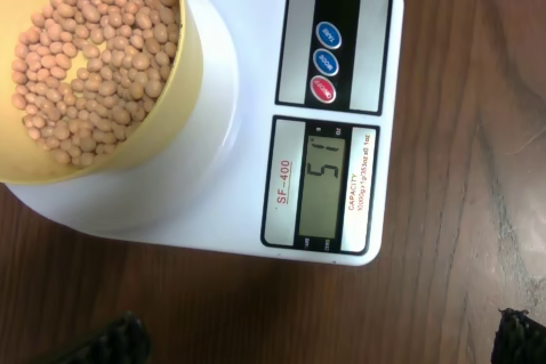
- The display at column 326, row 147 length? Roughly is fine.
- That's around 5cm.
- Estimate depth: the display at column 326, row 147. Roughly is fine.
- Roughly 20cm from the viewpoint.
- For my lab report, what is the width of the display at column 326, row 147? Roughly is fine.
- Somewhere near 2cm.
